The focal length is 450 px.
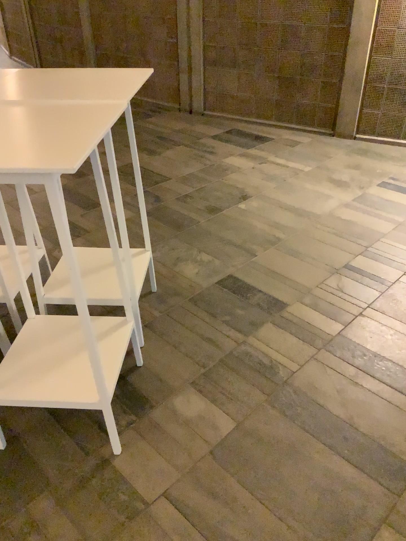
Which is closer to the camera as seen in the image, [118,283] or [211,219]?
[118,283]

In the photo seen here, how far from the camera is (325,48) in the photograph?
14.8 ft

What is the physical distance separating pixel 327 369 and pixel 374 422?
32 cm

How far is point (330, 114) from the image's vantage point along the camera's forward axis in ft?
15.7

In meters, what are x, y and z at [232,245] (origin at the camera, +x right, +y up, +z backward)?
(0.21, 0.13, -3.04)

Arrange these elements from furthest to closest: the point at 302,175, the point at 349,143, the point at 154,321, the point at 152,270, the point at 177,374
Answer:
the point at 349,143, the point at 302,175, the point at 152,270, the point at 154,321, the point at 177,374

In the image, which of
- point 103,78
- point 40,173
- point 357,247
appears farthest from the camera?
point 357,247

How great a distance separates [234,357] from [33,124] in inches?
53.3

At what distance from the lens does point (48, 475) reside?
5.43 ft

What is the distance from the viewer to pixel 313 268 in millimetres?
2787

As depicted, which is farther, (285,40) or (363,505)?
(285,40)

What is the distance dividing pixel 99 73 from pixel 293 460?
1761 mm

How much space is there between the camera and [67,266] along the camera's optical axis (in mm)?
1306

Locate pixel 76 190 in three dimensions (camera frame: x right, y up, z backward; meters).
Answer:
(-1.07, 0.63, -3.82)

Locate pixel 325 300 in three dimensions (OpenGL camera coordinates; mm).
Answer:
(693, -199, -2520)

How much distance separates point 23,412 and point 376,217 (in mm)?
2671

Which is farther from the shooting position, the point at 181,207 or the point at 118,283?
the point at 181,207

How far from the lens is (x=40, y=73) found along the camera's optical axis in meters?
1.95

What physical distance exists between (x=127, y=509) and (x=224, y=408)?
1.82ft

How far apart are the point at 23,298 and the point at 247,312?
113cm

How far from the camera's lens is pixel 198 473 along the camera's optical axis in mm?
1651

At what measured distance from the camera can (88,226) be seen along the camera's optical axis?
321 centimetres

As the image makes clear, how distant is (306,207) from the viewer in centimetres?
351
